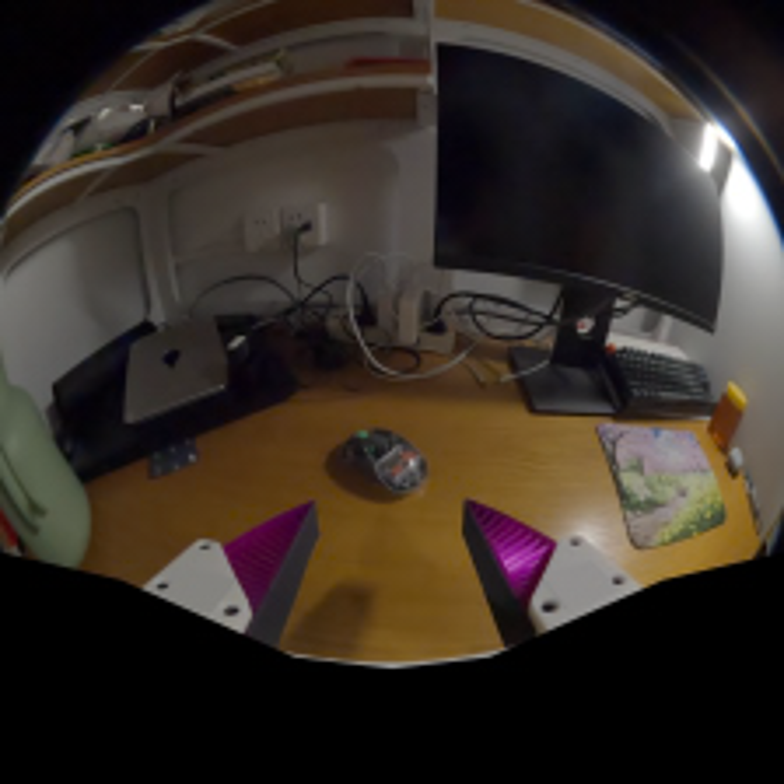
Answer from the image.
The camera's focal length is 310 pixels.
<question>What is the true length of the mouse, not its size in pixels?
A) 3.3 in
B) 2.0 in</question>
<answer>A</answer>
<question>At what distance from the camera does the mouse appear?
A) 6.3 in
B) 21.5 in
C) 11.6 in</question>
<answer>C</answer>
